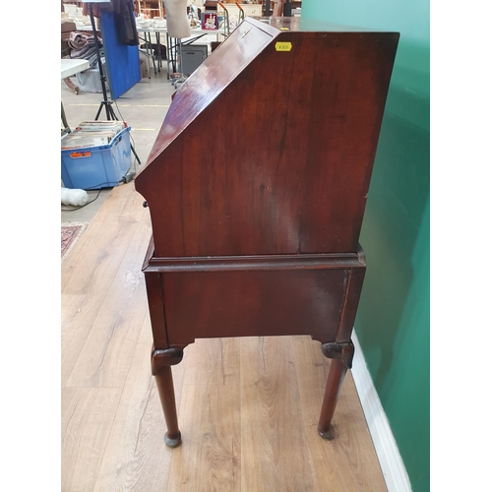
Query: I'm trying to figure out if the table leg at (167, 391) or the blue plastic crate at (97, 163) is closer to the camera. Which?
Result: Going with the table leg.
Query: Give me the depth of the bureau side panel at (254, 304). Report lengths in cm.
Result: Approximately 153.3 cm.
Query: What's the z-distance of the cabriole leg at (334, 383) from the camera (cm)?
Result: Depth: 171.2 cm.
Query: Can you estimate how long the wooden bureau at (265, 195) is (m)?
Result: 1.060 m, roughly.
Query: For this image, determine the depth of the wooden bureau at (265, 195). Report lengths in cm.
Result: Close to 137.6 cm.
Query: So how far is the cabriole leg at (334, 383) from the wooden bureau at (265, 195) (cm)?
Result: ~66.0 cm
